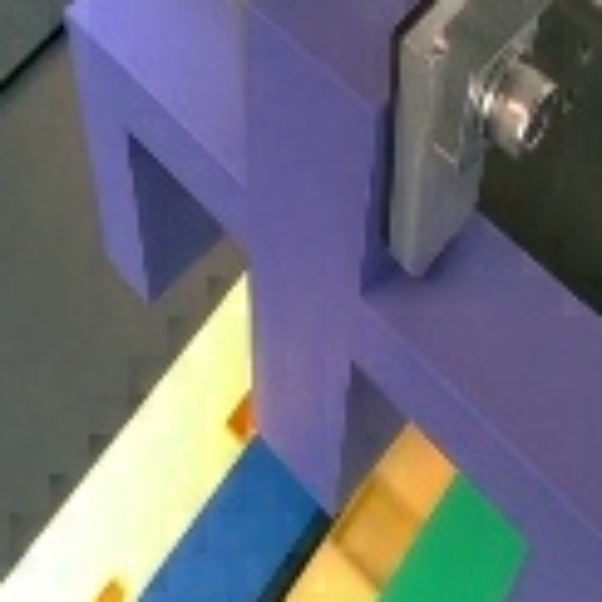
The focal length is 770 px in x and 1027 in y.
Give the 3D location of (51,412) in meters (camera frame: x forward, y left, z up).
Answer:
(0.428, 0.138, -0.046)

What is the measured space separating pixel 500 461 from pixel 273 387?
65 mm

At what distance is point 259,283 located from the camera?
6.63 inches

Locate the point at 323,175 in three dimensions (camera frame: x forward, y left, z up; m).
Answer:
(0.136, -0.004, 0.017)

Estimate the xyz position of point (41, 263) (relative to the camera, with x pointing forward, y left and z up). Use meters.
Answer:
(0.465, 0.156, 0.017)

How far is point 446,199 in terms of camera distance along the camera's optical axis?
0.433 ft

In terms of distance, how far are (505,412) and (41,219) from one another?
0.398 metres

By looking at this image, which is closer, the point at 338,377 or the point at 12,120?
the point at 338,377

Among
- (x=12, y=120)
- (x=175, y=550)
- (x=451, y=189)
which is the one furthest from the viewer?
(x=12, y=120)

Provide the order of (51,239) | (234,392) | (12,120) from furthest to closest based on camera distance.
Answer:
(12,120), (51,239), (234,392)

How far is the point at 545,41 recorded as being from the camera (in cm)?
34.0

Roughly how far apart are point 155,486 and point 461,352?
0.239 metres

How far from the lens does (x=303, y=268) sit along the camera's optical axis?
15.3 centimetres

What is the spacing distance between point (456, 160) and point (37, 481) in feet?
1.147

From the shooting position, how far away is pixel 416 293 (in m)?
0.146

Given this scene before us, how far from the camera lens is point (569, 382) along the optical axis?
0.139 m

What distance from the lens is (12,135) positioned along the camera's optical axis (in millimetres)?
505

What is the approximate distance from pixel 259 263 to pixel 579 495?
0.073 m

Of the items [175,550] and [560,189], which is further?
[560,189]

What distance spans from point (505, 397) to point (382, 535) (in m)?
0.239

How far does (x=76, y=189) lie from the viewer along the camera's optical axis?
1.590ft

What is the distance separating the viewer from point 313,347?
164mm

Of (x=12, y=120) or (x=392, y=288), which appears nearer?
(x=392, y=288)
